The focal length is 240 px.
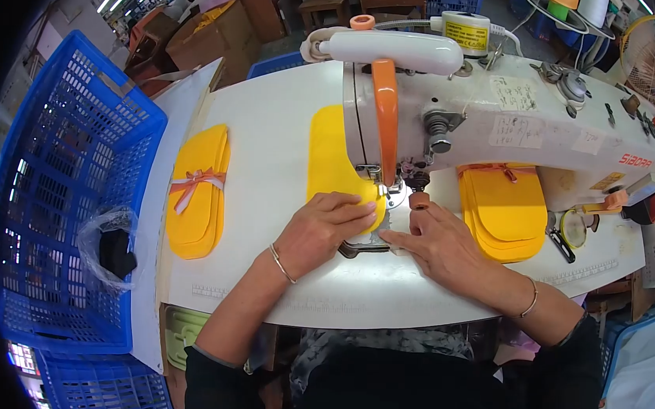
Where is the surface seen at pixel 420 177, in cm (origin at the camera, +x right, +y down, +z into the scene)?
(8.3, -2.5, 20.6)

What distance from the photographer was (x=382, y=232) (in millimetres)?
314

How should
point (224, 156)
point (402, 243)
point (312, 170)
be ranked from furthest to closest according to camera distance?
point (224, 156) > point (312, 170) > point (402, 243)

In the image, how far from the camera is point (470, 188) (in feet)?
0.95

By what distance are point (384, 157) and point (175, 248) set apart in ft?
1.39

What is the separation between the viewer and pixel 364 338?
0.46m

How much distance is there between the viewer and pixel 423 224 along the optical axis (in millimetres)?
271

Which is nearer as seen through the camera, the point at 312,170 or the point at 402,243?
the point at 402,243

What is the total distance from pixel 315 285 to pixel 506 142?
0.29m

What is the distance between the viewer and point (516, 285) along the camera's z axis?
0.21m

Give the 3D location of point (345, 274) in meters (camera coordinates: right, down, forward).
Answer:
(0.023, 0.095, 0.318)

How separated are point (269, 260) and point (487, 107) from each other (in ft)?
0.90

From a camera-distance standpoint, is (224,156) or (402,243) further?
(224,156)

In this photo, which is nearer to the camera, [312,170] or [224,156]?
[312,170]

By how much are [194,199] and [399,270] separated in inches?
14.08

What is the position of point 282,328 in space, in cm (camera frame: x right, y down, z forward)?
(-13.2, 34.7, 60.7)

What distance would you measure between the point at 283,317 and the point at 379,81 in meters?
0.32

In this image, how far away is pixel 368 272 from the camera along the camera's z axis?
12.28 inches

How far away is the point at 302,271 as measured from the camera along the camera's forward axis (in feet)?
0.95

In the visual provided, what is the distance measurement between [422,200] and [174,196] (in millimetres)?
432

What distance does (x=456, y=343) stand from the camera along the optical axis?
1.203 ft

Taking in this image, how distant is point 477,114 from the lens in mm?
131

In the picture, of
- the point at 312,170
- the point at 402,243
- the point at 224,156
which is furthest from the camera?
the point at 224,156
